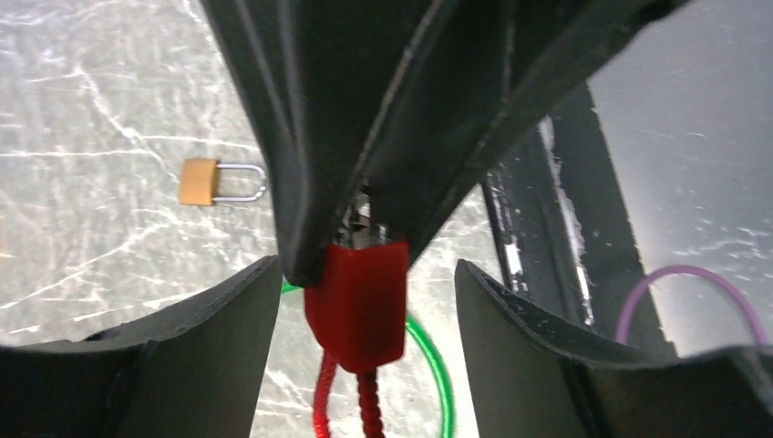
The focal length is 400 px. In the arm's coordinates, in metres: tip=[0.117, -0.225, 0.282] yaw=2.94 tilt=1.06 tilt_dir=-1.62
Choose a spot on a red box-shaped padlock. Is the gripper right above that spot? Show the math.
Red box-shaped padlock: at (355, 300)
Spot straight below the gripper: (369, 267)
Error right in the picture ≈ 0.015 m (measured parallel to the ground, though from here the point appears left of the landing spot)
Error up in the picture ≈ -0.009 m
Picture right, in the arm's axes = (cos(yaw), sin(yaw)) = (cos(2.94), sin(2.94)) = (-0.980, 0.200)
Picture up, in the arm's axes = (-sin(yaw), cos(yaw)) = (-0.200, -0.980)
Move = error right × picture right + error up × picture up = 0.015 × (-0.980, 0.200) + (-0.009) × (-0.200, -0.980) = (-0.013, 0.012) m
Goal = tip + move = (0.117, -0.225) + (-0.013, 0.012) = (0.104, -0.213) m
Distance to move = √((-0.013)² + 0.012²) = 0.018 m
Lined up (within 0.02 m)? 0.018 < 0.02, so yes
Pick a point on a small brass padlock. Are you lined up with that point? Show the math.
Small brass padlock: at (200, 177)
Spot straight below the gripper: (369, 267)
Error right in the picture ≈ -0.291 m
Error up in the picture ≈ 0.115 m
Picture right, in the arm's axes = (cos(yaw), sin(yaw)) = (cos(2.94), sin(2.94)) = (-0.980, 0.200)
Picture up, in the arm's axes = (-sin(yaw), cos(yaw)) = (-0.200, -0.980)
Move = error right × picture right + error up × picture up = -0.291 × (-0.980, 0.200) + 0.115 × (-0.200, -0.980) = (0.262, -0.171) m
Goal = tip + move = (0.117, -0.225) + (0.262, -0.171) = (0.379, -0.396) m
Distance to move = √(0.262² + (-0.171)²) = 0.313 m
Lined up (within 0.02 m)? 0.313 ≥ 0.02, so no
